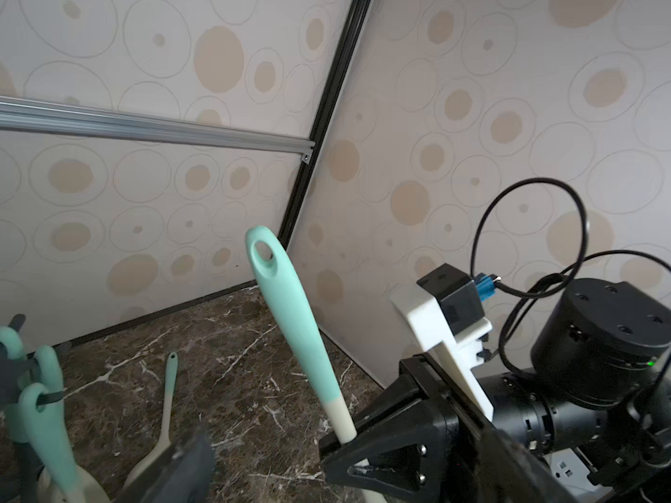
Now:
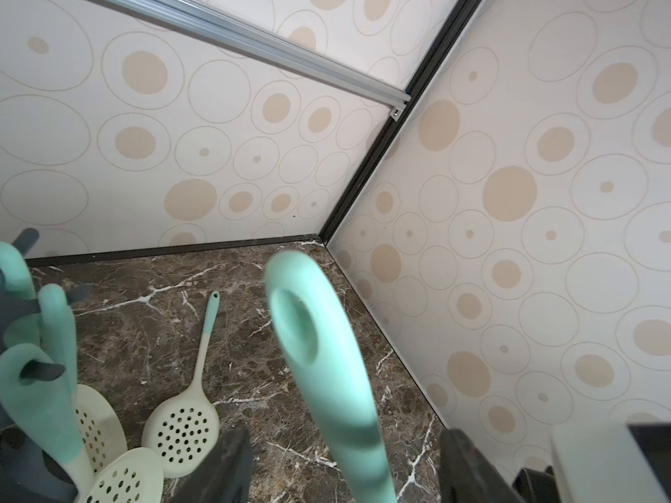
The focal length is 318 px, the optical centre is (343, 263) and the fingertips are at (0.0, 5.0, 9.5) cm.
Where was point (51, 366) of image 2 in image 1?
[54, 393]
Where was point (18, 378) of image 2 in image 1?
[35, 405]
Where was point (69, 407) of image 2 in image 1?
[66, 438]
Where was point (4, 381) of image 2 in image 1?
[26, 408]
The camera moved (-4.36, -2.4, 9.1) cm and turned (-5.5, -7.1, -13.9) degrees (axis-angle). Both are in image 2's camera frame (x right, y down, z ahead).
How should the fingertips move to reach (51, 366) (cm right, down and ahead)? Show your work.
In image 1: (54, 393)
Lens distortion: small
With the camera's turn undone = (54, 393) rotated by (5.5, 7.1, 13.9) degrees = (108, 289)
Shift in y = 289 - 366 = -77 px
Pixels from centre = 289 - 263 = 26 px
Depth = (focal length * move down - pixels from centre * move ahead) / shift = (318 * (-2.4) - 26 * 9.1) / (-77) = (-763.2 - 236.6) / (-77) = -999.8 / (-77) = 13.0 cm
Right of the camera ≈ -12.0 cm
Down from the camera ≈ 3.9 cm
Offset = (right, down, depth) - fingertips = (-12.0, 3.9, 13.0) - (0.0, 5.0, 9.5) = (-12.0, -1.1, 3.5) cm
Between the fingers? no
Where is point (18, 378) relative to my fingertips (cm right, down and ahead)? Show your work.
In image 1: (35, 405)
Lens distortion: small
With the camera's turn undone = (35, 405) rotated by (5.5, 7.1, 13.9) degrees = (92, 295)
Shift in y = 295 - 378 = -83 px
Pixels from centre = 295 - 263 = 32 px
Depth = (focal length * move down - pixels from centre * move ahead) / shift = (318 * (-2.4) - 32 * 9.1) / (-83) = (-763.2 - 291.2) / (-83) = -1054.4 / (-83) = 12.7 cm
Right of the camera ≈ -13.0 cm
Down from the camera ≈ 4.3 cm
Offset = (right, down, depth) - fingertips = (-13.0, 4.3, 12.7) - (0.0, 5.0, 9.5) = (-13.0, -0.7, 3.2) cm
Between the fingers? no
